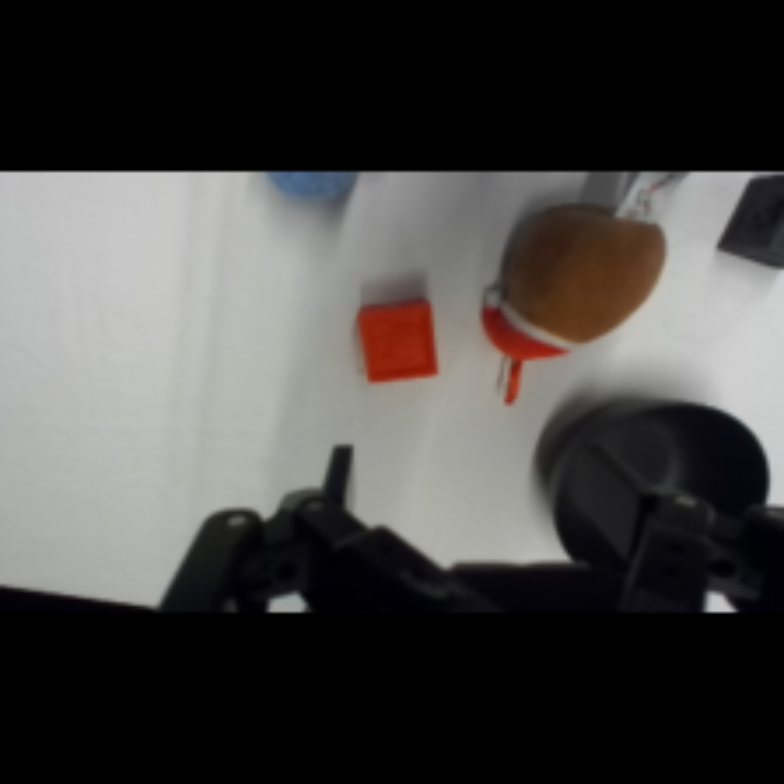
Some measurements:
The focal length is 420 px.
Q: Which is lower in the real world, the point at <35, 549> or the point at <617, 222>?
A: the point at <35, 549>
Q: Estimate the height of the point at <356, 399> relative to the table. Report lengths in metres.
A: 0.000 m
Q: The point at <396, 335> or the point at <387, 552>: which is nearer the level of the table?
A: the point at <396, 335>
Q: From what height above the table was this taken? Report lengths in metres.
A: 0.368 m
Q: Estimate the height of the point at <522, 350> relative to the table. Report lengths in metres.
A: 0.034 m
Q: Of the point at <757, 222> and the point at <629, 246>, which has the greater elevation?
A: the point at <629, 246>
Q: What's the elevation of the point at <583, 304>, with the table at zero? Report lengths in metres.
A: 0.076 m
